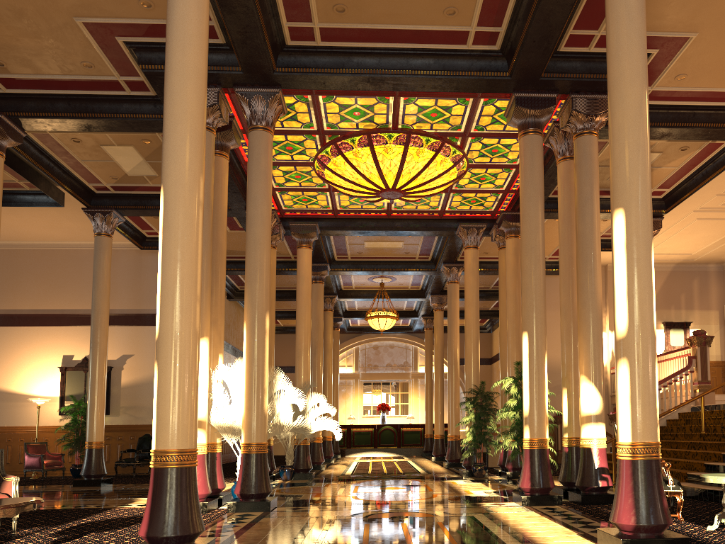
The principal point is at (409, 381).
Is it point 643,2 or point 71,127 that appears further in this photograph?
point 71,127

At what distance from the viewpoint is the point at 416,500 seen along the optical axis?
932cm

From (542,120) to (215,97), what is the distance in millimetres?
4679

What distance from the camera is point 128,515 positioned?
318 inches

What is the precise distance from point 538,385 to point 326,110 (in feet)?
18.3

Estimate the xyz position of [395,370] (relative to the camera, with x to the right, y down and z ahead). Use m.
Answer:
(-0.78, -0.58, 30.53)

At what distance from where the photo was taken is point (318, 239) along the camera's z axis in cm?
1552

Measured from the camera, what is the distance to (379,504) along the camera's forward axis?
8.84 metres

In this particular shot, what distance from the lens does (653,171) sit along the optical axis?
40.8ft

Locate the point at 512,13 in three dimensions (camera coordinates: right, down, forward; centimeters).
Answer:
(120, -456, 761)

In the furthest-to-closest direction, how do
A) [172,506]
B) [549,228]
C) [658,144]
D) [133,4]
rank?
[549,228] > [658,144] > [133,4] > [172,506]

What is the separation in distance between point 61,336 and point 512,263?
12060mm

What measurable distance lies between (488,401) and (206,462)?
6.69 meters

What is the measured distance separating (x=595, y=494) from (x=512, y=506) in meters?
1.14

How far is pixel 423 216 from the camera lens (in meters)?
14.7

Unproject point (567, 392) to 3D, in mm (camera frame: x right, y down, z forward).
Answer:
(2437, 161, 9576)

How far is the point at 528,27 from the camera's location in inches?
295

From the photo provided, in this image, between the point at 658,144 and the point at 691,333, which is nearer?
the point at 658,144

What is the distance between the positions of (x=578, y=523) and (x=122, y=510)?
617cm

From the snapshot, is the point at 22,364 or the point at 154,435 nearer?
the point at 154,435

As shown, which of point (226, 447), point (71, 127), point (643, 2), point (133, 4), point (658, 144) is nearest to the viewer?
point (643, 2)

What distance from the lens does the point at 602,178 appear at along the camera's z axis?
41.7 ft

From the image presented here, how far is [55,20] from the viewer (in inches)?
302
